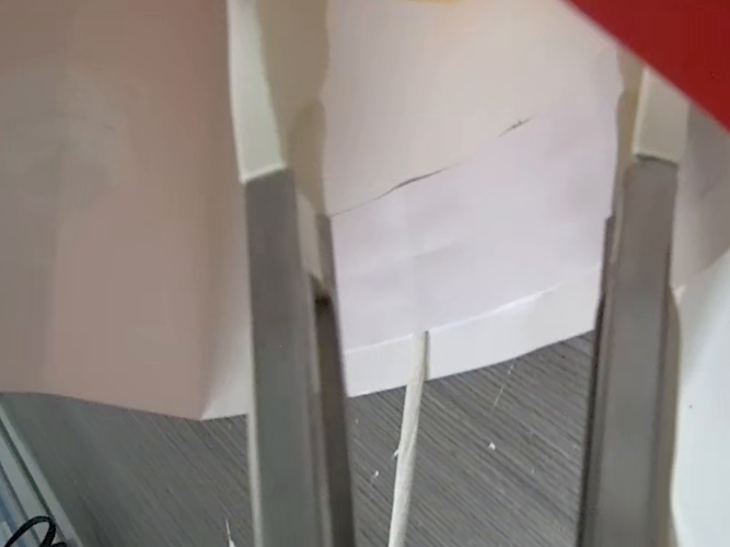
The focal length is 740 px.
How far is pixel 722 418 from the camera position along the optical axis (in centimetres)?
16.4

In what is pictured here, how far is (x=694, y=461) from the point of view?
17.0 centimetres

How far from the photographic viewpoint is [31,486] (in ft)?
1.786

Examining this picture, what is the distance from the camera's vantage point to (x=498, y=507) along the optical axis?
0.223m

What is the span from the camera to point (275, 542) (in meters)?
0.082

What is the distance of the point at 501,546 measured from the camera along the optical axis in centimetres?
22.3

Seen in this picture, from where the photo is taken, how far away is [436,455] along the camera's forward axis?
0.243 metres

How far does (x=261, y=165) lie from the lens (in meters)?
0.094
